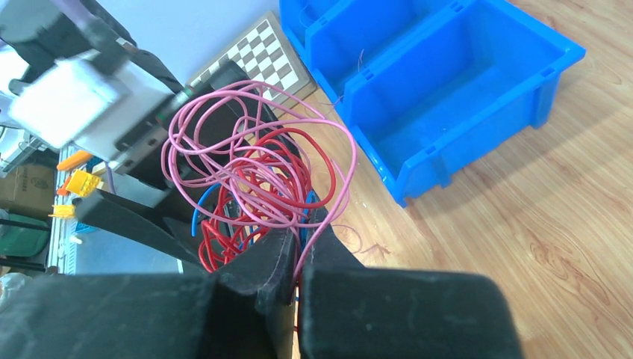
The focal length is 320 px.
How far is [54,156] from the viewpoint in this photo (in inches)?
52.97

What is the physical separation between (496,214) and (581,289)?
0.109 m

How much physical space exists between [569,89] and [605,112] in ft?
0.161

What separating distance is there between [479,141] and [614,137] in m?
0.146

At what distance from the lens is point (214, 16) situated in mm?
741

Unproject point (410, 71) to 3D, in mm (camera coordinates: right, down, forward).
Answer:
(135, -147, 442)

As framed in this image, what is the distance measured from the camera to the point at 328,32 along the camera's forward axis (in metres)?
0.520

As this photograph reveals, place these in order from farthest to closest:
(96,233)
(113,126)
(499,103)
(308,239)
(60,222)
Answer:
1. (60,222)
2. (96,233)
3. (499,103)
4. (113,126)
5. (308,239)

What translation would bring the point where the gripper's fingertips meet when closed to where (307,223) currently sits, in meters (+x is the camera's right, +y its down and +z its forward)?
(0.004, -0.001, -0.030)

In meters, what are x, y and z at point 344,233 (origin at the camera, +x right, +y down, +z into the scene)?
(0.047, 0.085, 0.487)

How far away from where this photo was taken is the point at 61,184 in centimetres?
100.6

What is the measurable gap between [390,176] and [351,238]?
116 mm

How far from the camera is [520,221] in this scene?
381 mm

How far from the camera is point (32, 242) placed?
2.354 metres

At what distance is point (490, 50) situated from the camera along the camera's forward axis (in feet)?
1.461

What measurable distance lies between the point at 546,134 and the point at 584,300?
19.4cm

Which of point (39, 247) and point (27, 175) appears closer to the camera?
point (39, 247)

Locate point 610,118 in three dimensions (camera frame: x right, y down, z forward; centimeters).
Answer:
(35.0, -6.9, 37.2)

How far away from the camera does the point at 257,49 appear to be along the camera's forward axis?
721 mm

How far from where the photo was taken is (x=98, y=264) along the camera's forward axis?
75.8 centimetres

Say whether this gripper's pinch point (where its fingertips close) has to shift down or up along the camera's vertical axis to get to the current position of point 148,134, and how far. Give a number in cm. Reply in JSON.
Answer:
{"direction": "up", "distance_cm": 4.6}

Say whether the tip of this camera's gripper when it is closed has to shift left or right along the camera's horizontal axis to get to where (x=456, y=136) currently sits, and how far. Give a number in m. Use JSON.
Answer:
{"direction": "right", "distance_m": 0.158}

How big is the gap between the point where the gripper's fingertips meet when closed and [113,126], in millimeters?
131

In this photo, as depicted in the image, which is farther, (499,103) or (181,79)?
(181,79)

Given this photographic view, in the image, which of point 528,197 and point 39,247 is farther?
point 39,247

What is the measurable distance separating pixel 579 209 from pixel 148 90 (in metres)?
0.443

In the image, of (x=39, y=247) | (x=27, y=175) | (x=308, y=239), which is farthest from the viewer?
(x=27, y=175)
